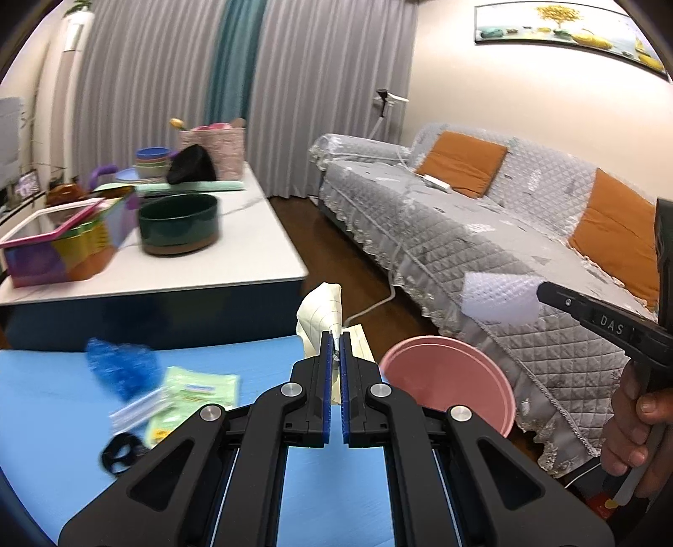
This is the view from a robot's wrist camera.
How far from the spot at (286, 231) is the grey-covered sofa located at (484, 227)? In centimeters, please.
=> Straight line: 113.5 centimeters.
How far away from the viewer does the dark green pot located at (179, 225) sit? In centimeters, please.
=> Depth: 30.0 centimeters.
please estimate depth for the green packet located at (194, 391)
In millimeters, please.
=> Roughly 249 millimeters.
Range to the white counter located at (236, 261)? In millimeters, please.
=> The depth is 331 millimeters.
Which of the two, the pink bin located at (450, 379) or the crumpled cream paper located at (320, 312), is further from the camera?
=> The pink bin is further away.
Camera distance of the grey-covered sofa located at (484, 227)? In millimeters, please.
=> I'd estimate 676 millimeters.
